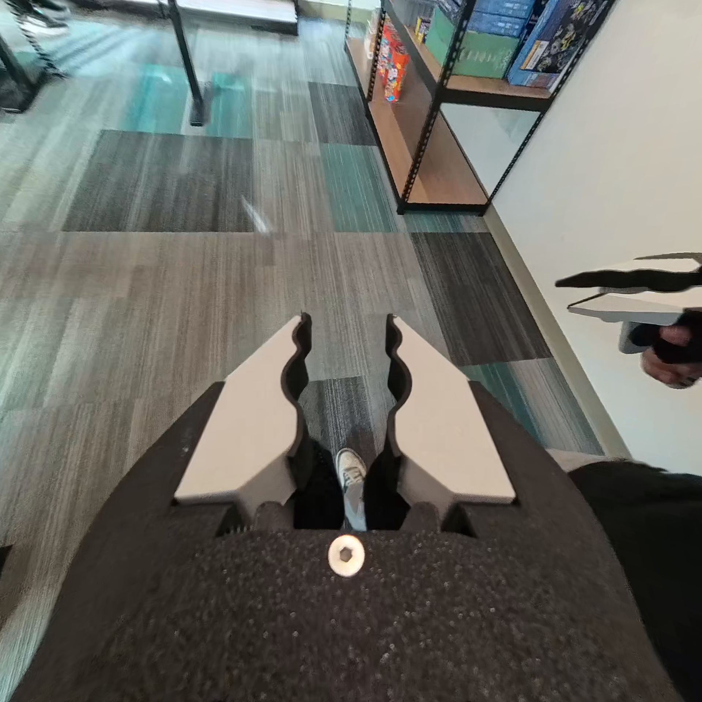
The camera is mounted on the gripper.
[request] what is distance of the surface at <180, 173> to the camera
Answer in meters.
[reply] I'd say 1.807 m.
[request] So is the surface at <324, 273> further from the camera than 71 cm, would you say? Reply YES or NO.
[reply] YES
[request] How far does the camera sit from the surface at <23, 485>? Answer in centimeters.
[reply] That's 99.2 cm.
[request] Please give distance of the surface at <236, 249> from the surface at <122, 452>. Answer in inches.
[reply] Best guess: 42.4 in.
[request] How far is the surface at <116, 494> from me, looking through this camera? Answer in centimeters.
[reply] It's about 6.2 cm away.
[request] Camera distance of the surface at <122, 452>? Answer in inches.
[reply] Looks like 42.3 in.
